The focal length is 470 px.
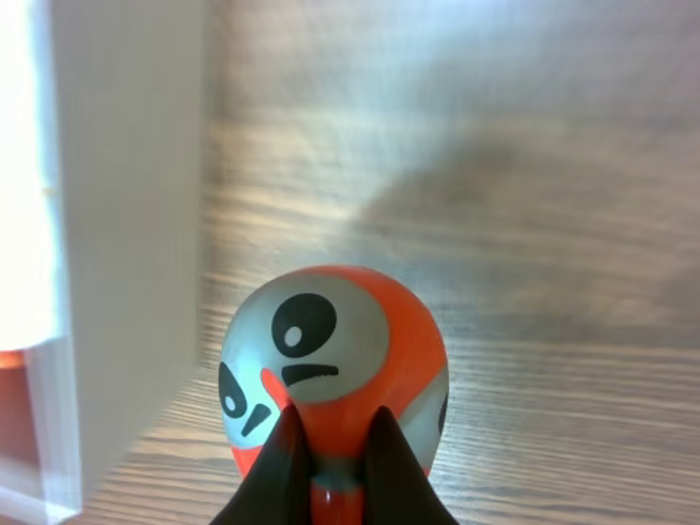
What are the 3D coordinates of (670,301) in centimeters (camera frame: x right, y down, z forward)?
(12.4, 1.5, 18.6)

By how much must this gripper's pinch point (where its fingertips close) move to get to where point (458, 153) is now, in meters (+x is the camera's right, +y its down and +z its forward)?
(0.045, -0.077, 0.090)

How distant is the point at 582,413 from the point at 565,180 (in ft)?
0.338

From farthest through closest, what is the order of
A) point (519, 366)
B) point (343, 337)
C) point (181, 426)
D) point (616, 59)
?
point (181, 426) > point (519, 366) > point (616, 59) > point (343, 337)

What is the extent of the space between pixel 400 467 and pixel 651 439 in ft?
0.624

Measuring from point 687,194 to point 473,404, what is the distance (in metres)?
0.120

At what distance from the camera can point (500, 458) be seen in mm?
225

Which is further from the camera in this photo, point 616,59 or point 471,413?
point 471,413

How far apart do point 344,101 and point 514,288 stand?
0.103m

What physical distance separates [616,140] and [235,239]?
159 millimetres

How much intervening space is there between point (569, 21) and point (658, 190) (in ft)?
0.225

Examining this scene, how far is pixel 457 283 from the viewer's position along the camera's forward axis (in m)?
0.202

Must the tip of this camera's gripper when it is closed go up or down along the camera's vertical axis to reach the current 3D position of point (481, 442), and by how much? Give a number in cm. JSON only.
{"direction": "down", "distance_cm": 5.0}

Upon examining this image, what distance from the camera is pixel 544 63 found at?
16.9cm

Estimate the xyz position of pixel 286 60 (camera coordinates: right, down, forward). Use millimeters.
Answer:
(-25, -81, 187)

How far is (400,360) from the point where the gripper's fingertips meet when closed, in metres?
0.020

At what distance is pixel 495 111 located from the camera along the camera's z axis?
17.7 cm

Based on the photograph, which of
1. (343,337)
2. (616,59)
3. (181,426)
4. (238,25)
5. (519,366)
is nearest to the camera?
(343,337)

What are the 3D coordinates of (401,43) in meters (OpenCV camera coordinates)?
(0.019, -0.082, 0.176)

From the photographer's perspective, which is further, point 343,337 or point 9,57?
point 9,57

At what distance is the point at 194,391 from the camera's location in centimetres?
25.1

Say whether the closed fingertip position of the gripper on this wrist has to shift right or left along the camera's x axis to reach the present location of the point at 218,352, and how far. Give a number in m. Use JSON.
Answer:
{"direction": "left", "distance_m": 0.064}

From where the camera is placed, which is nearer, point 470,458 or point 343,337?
point 343,337

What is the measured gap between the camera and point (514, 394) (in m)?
0.213

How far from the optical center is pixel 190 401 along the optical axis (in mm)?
255

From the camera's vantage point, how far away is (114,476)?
28.8 centimetres

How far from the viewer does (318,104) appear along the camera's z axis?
0.190 metres
